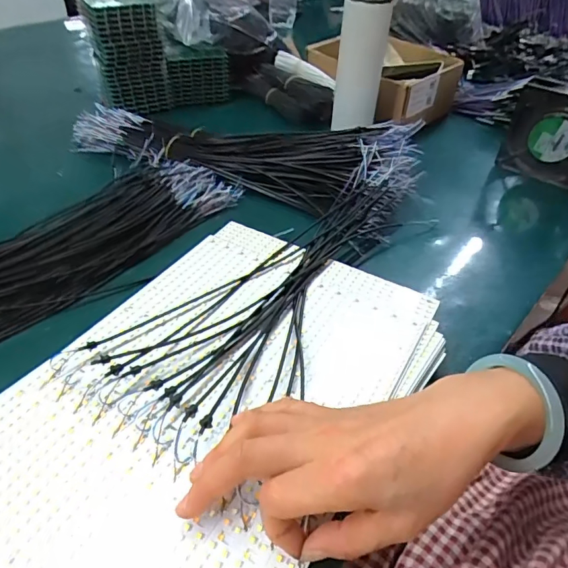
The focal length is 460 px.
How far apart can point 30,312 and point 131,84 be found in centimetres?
49.5

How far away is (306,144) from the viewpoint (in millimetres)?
597

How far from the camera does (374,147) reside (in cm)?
55.7

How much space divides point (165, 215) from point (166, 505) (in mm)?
343

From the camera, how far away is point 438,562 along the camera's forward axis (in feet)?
1.055

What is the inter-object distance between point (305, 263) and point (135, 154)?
0.355 m

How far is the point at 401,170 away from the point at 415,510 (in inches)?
16.28

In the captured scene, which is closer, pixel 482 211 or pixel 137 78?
pixel 482 211

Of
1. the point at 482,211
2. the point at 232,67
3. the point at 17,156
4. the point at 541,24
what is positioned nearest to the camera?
the point at 482,211

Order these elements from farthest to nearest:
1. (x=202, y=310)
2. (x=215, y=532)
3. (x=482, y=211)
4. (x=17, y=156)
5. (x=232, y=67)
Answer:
1. (x=232, y=67)
2. (x=17, y=156)
3. (x=482, y=211)
4. (x=202, y=310)
5. (x=215, y=532)

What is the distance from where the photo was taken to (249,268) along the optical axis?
1.477ft

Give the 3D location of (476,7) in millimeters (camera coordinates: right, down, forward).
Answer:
(448, -643, 1071)

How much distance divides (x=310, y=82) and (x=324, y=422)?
0.687m

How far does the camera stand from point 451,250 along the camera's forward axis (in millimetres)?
543

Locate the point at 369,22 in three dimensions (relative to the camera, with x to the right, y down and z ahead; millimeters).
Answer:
(121, -370, 652)

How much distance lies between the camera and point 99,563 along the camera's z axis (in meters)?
0.253

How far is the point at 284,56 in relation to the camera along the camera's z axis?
842 mm

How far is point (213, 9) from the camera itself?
781 millimetres

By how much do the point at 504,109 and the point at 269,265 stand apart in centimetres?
57.2

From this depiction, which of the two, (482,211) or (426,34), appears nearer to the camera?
(482,211)

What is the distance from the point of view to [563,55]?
3.179ft

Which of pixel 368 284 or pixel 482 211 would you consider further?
pixel 482 211

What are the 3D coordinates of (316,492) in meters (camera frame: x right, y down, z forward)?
(0.016, 0.102, 0.226)
